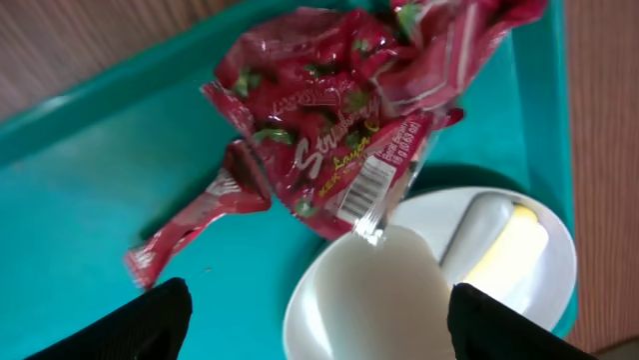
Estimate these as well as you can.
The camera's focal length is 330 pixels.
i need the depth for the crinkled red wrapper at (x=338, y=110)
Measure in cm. 11.9 centimetres
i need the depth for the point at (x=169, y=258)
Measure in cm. 15.8 centimetres
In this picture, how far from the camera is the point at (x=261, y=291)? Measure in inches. 7.9 inches
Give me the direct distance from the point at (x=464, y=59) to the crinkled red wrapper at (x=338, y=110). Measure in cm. 4.8 centimetres
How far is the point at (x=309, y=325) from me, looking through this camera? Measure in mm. 205 millimetres
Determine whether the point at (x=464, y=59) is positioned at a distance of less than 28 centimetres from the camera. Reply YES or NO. YES
